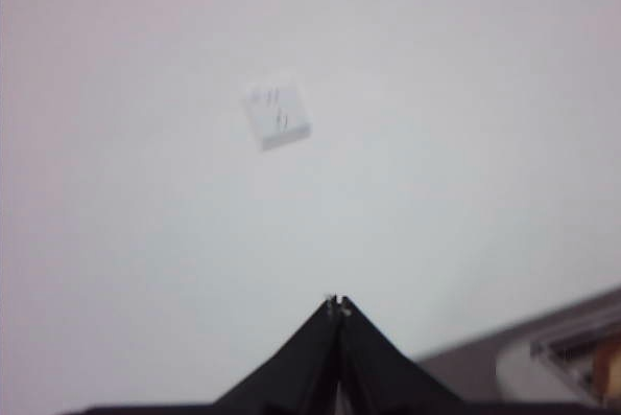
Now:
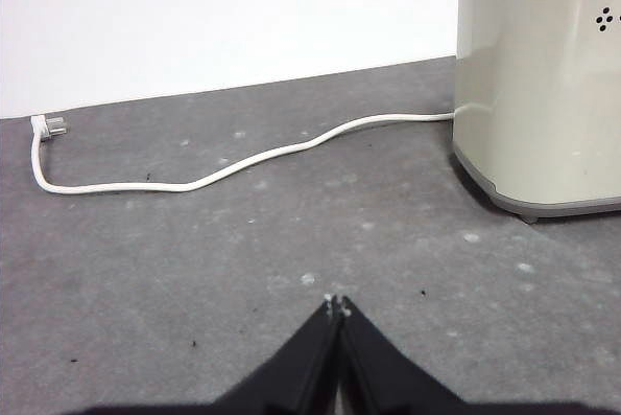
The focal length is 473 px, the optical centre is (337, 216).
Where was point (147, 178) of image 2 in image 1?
out of view
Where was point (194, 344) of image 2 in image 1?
out of view
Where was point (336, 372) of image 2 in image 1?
on the gripper
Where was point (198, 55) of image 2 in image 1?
hidden
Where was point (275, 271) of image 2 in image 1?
out of view
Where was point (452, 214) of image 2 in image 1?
out of view
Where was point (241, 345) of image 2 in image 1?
out of view
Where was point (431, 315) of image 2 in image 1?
out of view
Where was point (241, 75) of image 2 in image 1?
hidden
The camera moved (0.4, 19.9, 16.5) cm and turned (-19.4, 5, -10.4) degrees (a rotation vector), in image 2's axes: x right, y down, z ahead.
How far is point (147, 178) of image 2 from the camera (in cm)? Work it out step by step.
Match in image 1: out of view, so can't triangulate
Depth ≈ 48.8 cm
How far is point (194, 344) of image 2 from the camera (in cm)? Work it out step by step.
Match in image 1: out of view, so can't triangulate
Depth ≈ 29.0 cm
